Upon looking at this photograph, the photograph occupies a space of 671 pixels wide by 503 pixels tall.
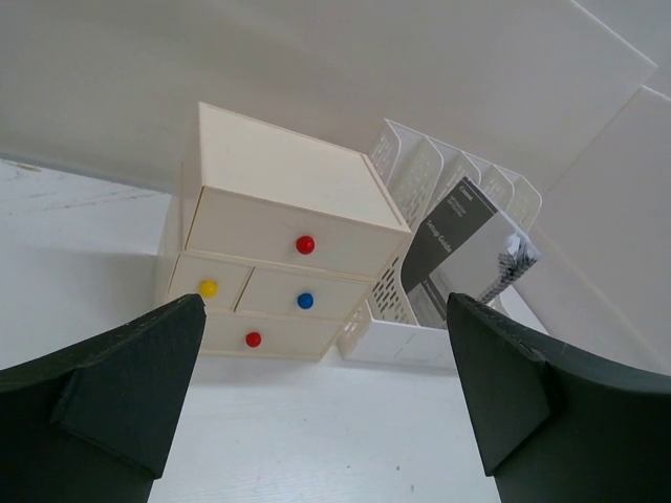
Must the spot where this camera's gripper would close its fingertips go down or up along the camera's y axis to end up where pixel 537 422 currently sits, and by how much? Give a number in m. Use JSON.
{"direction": "down", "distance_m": 0.017}

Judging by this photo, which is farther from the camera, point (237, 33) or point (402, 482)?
point (237, 33)

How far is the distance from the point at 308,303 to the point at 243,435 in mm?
162

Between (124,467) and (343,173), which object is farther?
(343,173)

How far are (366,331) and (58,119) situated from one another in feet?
1.81

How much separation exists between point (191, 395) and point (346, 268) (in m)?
0.23

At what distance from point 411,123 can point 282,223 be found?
1.557 feet

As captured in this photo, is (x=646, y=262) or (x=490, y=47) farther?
(x=646, y=262)

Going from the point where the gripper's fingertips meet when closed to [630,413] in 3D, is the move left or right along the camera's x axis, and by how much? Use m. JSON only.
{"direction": "right", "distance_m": 0.045}

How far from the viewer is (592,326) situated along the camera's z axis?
88.1 centimetres

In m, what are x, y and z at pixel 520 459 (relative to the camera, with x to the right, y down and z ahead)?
(0.040, 0.044, 0.089)

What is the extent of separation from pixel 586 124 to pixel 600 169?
0.349ft

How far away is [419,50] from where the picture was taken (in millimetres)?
682

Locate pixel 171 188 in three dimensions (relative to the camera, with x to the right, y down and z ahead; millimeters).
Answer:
(-292, -121, 715)

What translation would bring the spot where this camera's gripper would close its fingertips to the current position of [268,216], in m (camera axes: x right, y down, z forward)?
(-0.060, -0.055, 0.237)

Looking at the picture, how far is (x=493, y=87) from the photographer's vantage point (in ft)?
2.51

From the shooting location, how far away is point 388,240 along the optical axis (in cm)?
45.1

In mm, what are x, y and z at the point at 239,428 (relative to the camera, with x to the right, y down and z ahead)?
(-110, 190, 455)

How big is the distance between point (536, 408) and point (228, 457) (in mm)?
418

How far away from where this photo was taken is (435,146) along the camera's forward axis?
688mm

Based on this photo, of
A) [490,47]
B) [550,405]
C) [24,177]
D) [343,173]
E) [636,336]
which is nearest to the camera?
[550,405]

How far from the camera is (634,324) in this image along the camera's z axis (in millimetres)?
812

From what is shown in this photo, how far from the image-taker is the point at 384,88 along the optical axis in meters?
0.71

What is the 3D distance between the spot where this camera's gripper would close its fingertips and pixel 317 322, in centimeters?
37.6

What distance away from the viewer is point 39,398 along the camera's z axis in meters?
0.07

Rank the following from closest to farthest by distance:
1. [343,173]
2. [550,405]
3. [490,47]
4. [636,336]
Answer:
[550,405], [343,173], [490,47], [636,336]

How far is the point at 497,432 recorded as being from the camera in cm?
10.1
